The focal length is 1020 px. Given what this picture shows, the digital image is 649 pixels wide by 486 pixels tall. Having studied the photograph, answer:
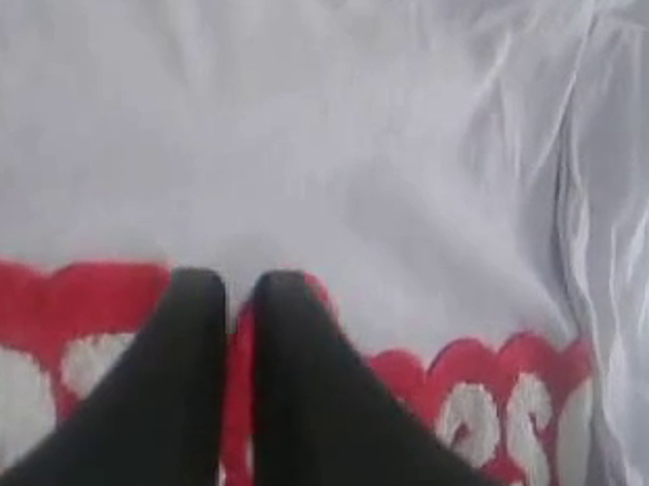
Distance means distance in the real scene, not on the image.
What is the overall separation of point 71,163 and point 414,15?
117 mm

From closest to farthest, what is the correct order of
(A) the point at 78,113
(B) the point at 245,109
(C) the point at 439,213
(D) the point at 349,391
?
(D) the point at 349,391 < (A) the point at 78,113 < (B) the point at 245,109 < (C) the point at 439,213

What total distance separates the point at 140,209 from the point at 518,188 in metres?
0.167

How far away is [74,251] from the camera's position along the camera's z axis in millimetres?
167

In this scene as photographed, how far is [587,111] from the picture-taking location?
0.340m

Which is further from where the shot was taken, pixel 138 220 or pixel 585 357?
pixel 585 357

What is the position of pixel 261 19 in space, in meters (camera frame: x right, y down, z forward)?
(-0.012, -0.044, 0.201)

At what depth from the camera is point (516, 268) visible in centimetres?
31.3

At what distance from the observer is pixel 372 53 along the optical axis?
238mm

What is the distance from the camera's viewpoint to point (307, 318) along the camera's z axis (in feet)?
0.366

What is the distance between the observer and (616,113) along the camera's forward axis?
35.1 cm

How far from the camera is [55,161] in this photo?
0.159 meters

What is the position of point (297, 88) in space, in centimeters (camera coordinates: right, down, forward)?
(-0.6, -3.2, 21.4)

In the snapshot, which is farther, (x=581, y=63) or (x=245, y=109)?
(x=581, y=63)

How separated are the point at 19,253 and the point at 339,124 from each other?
3.68 inches

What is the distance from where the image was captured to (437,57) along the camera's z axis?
0.863 ft

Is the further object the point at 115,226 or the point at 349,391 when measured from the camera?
the point at 115,226

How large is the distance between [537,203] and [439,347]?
0.249 feet

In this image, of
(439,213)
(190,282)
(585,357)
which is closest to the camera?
(190,282)

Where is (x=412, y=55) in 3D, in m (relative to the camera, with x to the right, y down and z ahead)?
(0.022, -0.047, 0.253)

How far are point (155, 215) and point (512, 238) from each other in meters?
0.156

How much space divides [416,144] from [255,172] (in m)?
0.068

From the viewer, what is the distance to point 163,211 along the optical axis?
184mm
